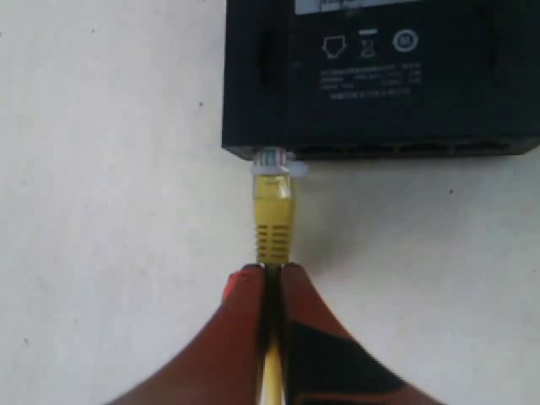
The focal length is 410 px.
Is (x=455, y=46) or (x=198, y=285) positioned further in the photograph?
(x=198, y=285)

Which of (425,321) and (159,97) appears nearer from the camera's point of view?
(425,321)

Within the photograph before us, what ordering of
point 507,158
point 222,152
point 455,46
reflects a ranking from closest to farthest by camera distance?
1. point 455,46
2. point 507,158
3. point 222,152

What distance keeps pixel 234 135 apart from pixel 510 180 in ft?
0.263

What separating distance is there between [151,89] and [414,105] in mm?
94

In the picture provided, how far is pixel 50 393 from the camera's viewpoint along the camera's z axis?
15.9cm

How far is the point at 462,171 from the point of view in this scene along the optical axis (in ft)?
0.406

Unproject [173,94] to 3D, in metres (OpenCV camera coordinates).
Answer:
(-0.034, -0.032, 0.150)

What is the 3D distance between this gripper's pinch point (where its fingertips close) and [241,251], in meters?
0.026

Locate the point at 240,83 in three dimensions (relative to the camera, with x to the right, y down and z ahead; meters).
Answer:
(-0.008, -0.028, 0.117)

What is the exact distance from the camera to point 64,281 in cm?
16.0

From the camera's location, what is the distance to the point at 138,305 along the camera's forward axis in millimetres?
151

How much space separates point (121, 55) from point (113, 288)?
0.087m

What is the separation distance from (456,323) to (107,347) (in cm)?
12.0

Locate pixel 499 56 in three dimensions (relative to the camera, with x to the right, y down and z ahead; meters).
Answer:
(0.054, -0.030, 0.098)

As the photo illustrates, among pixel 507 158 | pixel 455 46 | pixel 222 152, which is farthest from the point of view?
pixel 222 152

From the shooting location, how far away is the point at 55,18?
0.165 m

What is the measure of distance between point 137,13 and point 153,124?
42 millimetres

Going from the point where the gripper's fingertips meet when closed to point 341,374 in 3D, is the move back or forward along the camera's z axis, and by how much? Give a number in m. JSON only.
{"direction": "back", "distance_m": 0.053}

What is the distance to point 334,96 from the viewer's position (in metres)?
0.108

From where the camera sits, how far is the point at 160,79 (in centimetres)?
15.2

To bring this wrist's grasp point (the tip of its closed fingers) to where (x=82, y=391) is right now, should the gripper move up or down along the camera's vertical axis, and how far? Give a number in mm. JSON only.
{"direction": "down", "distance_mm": 45}

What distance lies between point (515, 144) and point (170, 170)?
10.7cm

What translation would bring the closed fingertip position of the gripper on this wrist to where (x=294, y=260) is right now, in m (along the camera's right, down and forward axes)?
(0.007, -0.007, 0.017)

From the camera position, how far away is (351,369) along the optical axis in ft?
0.226

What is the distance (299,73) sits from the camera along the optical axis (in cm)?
11.2

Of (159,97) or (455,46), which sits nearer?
(455,46)
